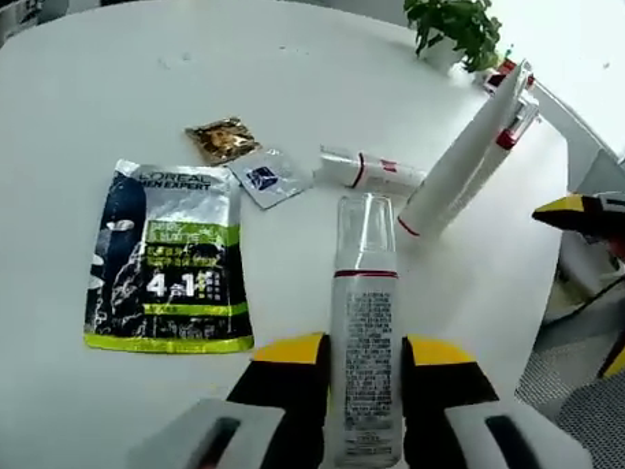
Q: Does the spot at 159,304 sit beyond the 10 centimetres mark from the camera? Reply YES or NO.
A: YES
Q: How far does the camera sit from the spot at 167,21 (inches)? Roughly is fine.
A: 18 inches
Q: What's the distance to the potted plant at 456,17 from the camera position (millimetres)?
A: 631 millimetres
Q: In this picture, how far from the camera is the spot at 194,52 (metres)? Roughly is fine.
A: 0.39 metres
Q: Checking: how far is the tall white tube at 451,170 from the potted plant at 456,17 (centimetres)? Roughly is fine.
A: 85 centimetres
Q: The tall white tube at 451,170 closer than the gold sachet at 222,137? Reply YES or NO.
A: YES
